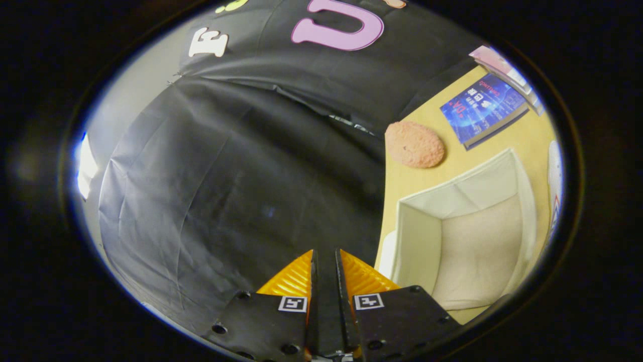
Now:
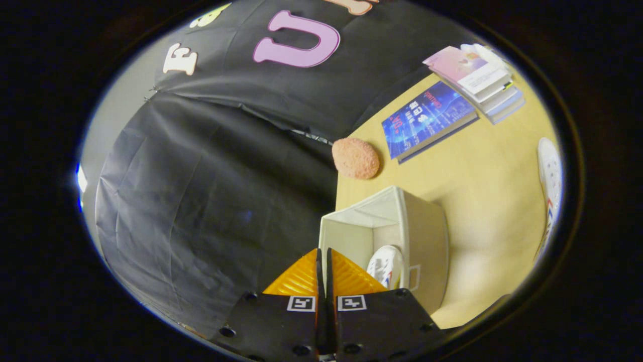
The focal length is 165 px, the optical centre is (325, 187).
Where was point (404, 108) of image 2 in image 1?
[462, 94]
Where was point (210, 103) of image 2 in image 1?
[241, 85]
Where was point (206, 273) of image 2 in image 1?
[220, 273]
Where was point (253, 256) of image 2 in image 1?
[281, 256]
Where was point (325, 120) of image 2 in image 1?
[369, 107]
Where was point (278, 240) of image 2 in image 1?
[313, 238]
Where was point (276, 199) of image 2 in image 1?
[314, 190]
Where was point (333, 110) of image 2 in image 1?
[378, 96]
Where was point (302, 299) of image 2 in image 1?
on the gripper
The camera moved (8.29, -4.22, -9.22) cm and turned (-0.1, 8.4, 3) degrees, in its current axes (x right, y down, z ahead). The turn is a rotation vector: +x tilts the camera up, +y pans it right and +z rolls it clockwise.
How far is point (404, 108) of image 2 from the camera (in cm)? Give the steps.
Match in image 1: (462, 94)
Lens distortion: too large to triangulate
Estimated depth ≈ 39.4 cm
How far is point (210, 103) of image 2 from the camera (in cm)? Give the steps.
Match in image 1: (241, 85)
Lens distortion: too large to triangulate
Estimated depth ≈ 61.9 cm
